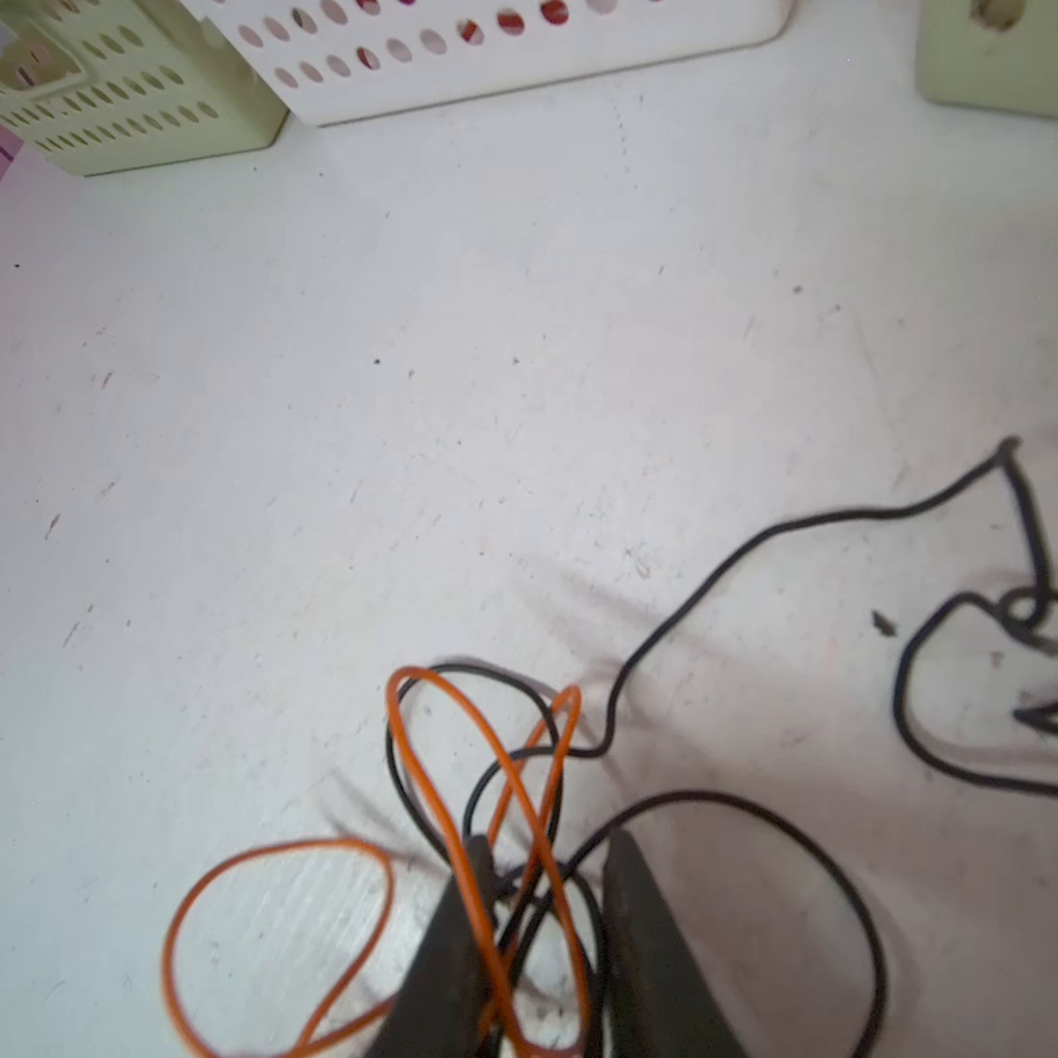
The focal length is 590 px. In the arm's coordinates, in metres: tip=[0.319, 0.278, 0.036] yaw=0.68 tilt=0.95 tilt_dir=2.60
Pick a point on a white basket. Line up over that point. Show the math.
White basket: pixel (353, 60)
Spot straight below the gripper: (569, 856)
Error right in the image ≈ -0.064 m
Error up in the image ≈ 0.226 m
Image right, in the arm's axes = (cos(yaw), sin(yaw)) = (cos(0.68), sin(0.68)) = (0.778, 0.629)
Image up, in the arm's axes = (-sin(yaw), cos(yaw)) = (-0.629, 0.778)
Move = error right × image right + error up × image up = -0.064 × (0.778, 0.629) + 0.226 × (-0.629, 0.778) = (-0.192, 0.136) m
New position = tip + move = (0.319, 0.278) + (-0.192, 0.136) = (0.127, 0.414) m
Length of the move = √((-0.192)² + 0.136²) = 0.235 m
Lined up already (within 0.02 m)? 0.235 ≥ 0.02, so no
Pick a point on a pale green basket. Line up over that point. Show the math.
Pale green basket: pixel (118, 82)
Spot straight below the gripper: (569, 856)
Error right in the image ≈ -0.181 m
Error up in the image ≈ 0.268 m
Image right, in the arm's axes = (cos(yaw), sin(yaw)) = (cos(0.68), sin(0.68)) = (0.778, 0.629)
Image up, in the arm's axes = (-sin(yaw), cos(yaw)) = (-0.629, 0.778)
Move = error right × image right + error up × image up = -0.181 × (0.778, 0.629) + 0.268 × (-0.629, 0.778) = (-0.309, 0.095) m
New position = tip + move = (0.319, 0.278) + (-0.309, 0.095) = (0.010, 0.373) m
Length of the move = √((-0.309)² + 0.095²) = 0.323 m
Lined up already (within 0.02 m)? 0.323 ≥ 0.02, so no
